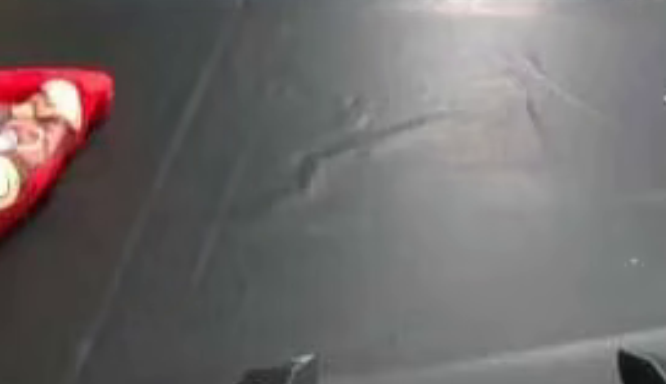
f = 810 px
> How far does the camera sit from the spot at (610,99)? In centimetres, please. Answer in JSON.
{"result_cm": 58.9}
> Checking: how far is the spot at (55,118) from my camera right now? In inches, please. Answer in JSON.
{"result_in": 19.7}
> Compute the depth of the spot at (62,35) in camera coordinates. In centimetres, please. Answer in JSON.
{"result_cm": 72.2}
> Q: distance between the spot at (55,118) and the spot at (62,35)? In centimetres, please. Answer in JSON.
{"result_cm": 24.8}
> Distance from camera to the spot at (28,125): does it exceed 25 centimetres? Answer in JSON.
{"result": true}
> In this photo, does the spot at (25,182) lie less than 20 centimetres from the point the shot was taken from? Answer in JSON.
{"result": false}
